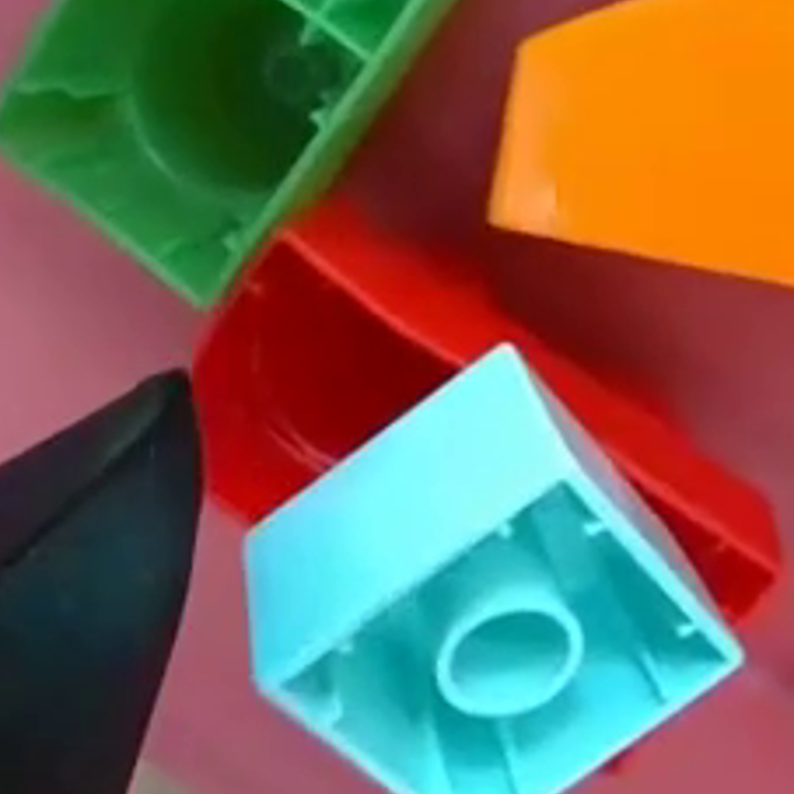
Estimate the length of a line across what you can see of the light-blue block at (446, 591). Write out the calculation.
Real size ≈ 3.5 cm
Edge pixels: (348, 460), (585, 776)
Apparent size = sqrt((585 - 348)^2 + (776 - 460)^2) = 395 px
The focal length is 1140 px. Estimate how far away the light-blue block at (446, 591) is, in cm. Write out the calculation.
Distance = focal length * real size / apparent size = 1140 * 3.5 / 395 = 10.1 cm
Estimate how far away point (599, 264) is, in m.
0.150
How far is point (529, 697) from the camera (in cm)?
9.7
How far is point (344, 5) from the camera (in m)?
0.112
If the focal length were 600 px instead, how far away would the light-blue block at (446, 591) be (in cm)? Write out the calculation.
Distance = focal length * real size / apparent size = 600 * 3.5 / 395 = 5.3 cm
